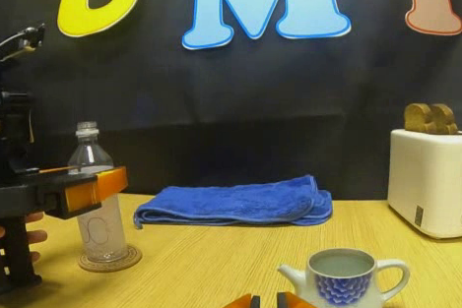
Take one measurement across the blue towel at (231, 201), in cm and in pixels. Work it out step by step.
Real size ≈ 34.5 cm
Opposite edges: (144, 203), (331, 199)
Apparent size = sqrt((331 - 144)^2 + (203 - 199)^2) = 187 px
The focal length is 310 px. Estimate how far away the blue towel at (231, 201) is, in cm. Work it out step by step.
Distance = focal length * real size / apparent size = 310 * 34.5 / 187 = 57.2 cm
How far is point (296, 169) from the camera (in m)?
0.646
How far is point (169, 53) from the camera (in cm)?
62.9
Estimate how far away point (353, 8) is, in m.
0.569
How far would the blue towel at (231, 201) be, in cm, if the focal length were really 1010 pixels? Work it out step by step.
Distance = focal length * real size / apparent size = 1010 * 34.5 / 187 = 186.3 cm
